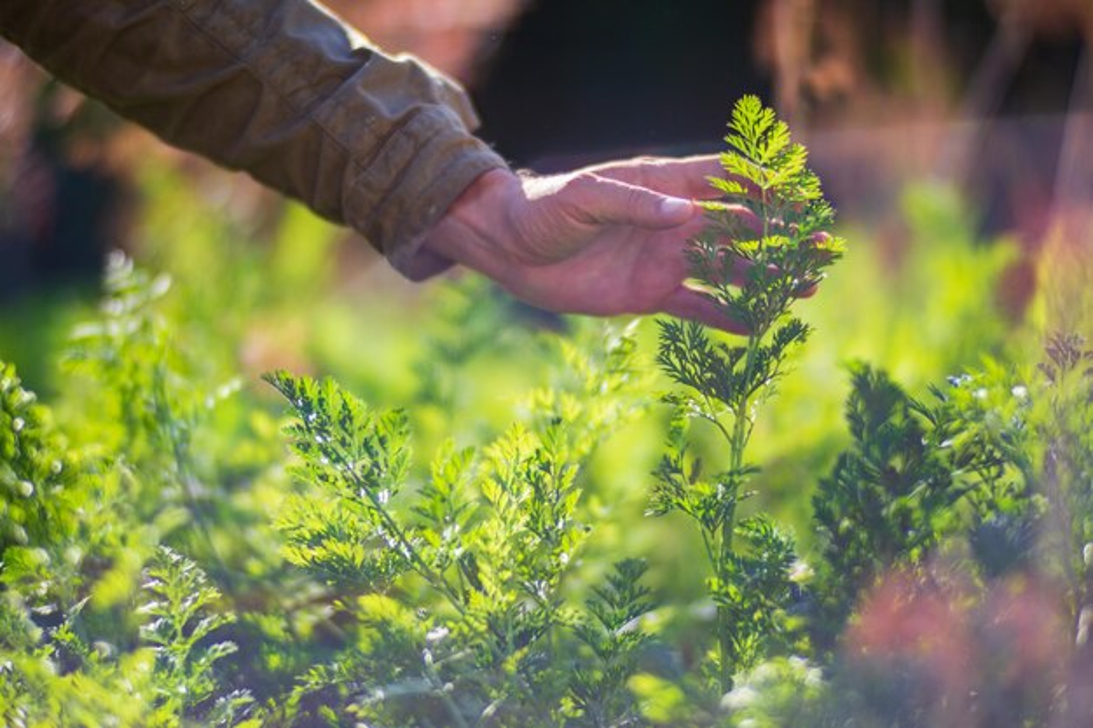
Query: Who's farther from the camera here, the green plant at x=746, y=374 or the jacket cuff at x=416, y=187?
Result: the jacket cuff
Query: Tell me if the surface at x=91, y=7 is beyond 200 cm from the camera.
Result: no
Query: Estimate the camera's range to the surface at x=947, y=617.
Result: about 98.8 cm
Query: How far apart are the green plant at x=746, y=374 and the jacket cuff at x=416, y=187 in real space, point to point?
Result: about 36.4 cm
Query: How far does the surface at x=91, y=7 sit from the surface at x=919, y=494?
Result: about 61.6 cm
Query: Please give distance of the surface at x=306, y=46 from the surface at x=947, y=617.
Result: about 55.8 cm
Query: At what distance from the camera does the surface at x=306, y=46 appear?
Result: about 129.3 cm
